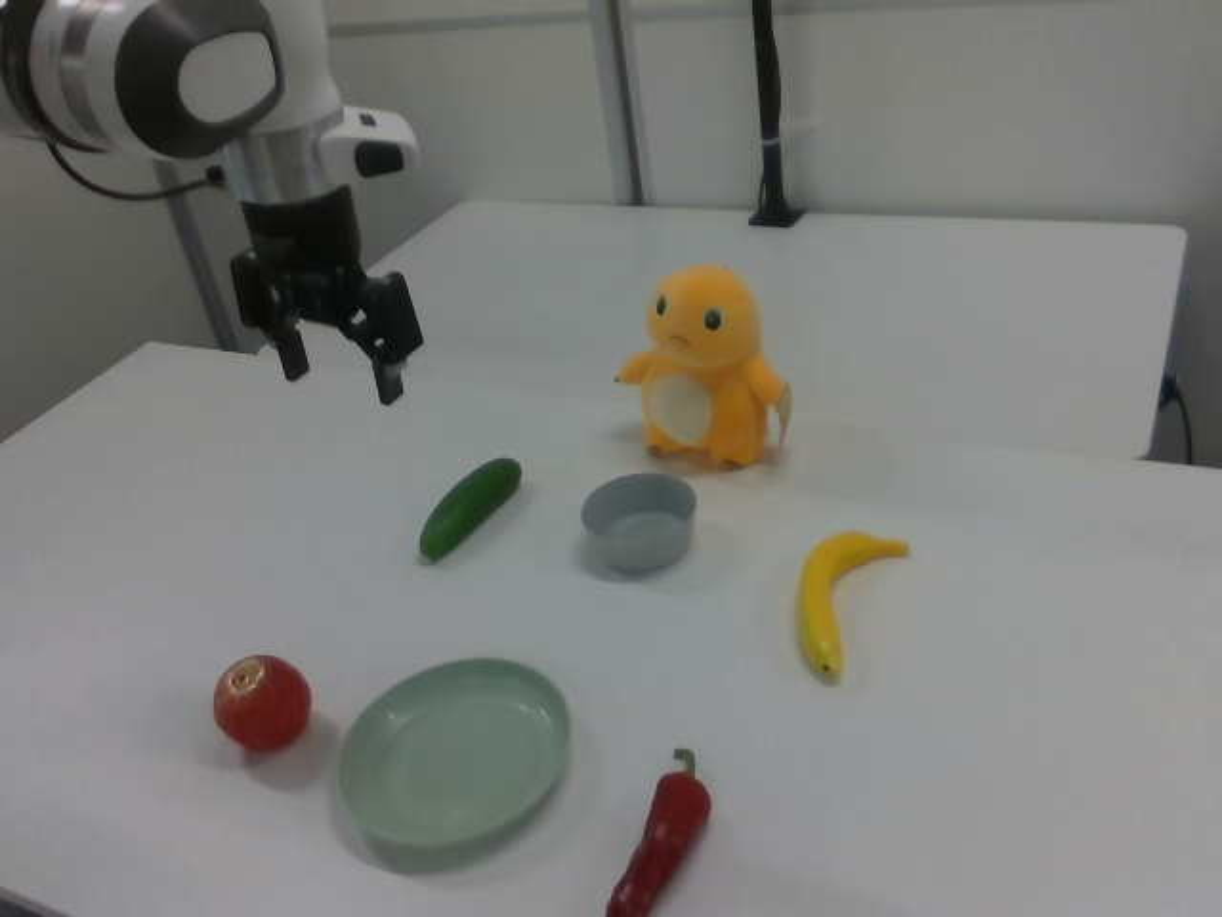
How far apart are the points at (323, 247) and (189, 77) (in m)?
0.17
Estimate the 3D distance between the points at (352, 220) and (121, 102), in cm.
19.9
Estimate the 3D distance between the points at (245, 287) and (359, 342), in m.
0.10
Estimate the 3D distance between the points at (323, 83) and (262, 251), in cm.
12.4
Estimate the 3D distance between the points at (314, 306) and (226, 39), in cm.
22.0
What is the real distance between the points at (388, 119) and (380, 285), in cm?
11.5
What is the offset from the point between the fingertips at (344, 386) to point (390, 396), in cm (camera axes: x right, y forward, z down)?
4.1, -3.0, 0.9
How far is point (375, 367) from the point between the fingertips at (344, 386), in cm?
5.8
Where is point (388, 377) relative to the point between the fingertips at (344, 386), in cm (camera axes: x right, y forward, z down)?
4.2, -4.0, -0.5
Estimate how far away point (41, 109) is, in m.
0.68
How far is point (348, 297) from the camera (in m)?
0.83
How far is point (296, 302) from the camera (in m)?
0.85
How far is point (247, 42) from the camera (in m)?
0.67
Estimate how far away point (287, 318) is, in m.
0.86
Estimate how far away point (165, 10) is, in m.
0.64
